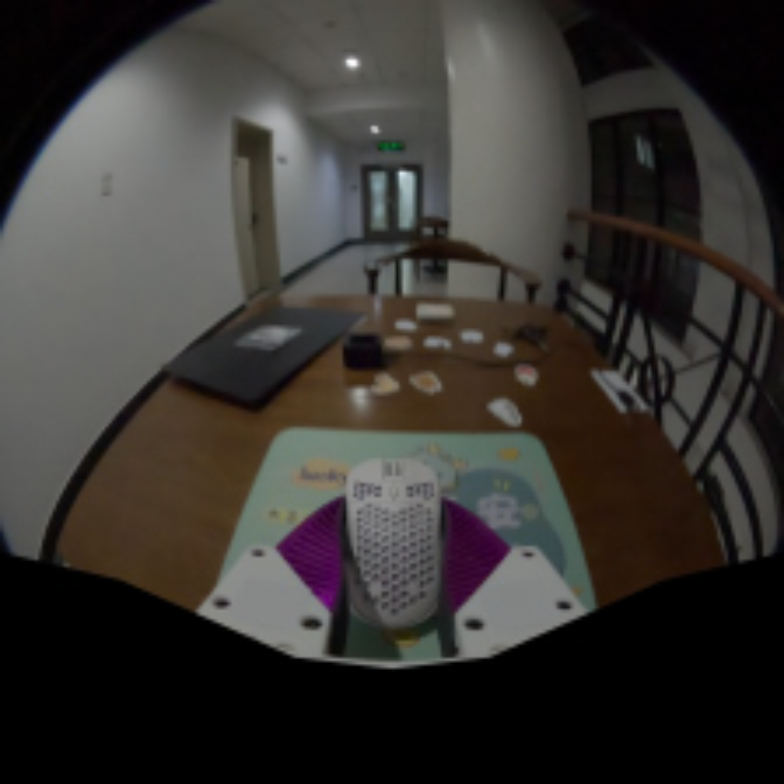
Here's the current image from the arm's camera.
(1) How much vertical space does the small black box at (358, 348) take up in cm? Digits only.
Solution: 3.1
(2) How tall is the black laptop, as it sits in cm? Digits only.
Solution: 1.8
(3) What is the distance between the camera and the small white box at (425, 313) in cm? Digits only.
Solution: 54.3
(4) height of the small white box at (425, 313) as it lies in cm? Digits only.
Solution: 1.7
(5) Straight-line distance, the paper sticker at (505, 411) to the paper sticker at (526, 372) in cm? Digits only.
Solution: 10.3
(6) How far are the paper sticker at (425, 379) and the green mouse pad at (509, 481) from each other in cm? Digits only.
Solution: 17.8
